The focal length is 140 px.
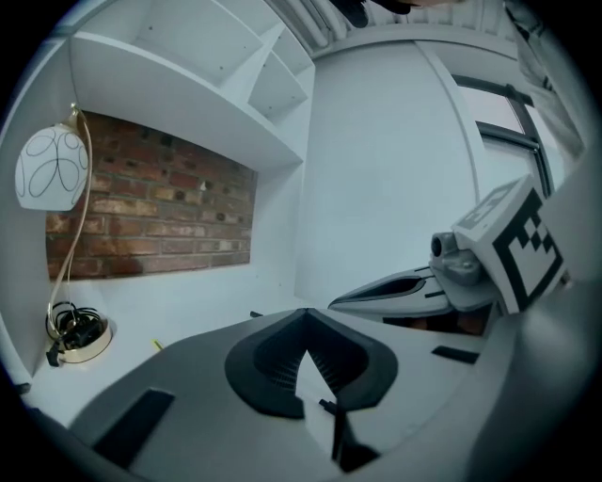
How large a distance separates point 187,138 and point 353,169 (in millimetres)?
634

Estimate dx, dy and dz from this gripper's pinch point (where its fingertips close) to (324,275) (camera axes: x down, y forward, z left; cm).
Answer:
(9.0, 42.6, -7.9)

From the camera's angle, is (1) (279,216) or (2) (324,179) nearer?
(1) (279,216)

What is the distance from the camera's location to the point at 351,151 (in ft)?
1.914

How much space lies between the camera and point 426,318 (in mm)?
66

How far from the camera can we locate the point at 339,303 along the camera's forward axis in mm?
123

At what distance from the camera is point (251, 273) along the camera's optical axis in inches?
23.54

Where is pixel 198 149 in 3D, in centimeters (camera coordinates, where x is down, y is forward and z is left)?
(-33.0, 40.8, 38.3)

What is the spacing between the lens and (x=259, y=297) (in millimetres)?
456

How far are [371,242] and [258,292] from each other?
47.5cm

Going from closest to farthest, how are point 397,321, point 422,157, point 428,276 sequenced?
point 397,321 → point 428,276 → point 422,157

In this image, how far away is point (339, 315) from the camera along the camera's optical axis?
0.299 ft

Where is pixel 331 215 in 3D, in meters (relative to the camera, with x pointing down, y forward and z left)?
(-0.098, 0.590, -0.123)

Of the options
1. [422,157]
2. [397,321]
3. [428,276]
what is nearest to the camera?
[397,321]

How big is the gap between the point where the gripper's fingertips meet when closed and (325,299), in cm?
44.4

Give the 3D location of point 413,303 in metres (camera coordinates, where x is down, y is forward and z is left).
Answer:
(0.044, 0.077, -0.074)

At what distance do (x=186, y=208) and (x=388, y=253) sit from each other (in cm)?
76.5

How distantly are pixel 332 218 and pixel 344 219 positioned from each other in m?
0.051

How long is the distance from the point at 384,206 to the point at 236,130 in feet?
1.889

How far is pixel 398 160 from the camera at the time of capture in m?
0.515

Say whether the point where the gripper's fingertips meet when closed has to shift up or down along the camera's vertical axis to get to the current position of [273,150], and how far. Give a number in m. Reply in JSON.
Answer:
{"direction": "up", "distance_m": 0.341}

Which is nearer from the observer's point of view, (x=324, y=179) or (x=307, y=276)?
(x=307, y=276)

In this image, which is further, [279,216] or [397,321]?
[279,216]

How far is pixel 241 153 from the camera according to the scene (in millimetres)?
441

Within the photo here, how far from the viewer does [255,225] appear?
0.597 meters

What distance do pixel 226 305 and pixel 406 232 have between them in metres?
0.683

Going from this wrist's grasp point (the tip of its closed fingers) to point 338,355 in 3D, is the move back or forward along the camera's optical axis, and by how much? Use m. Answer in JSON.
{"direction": "back", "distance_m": 0.042}
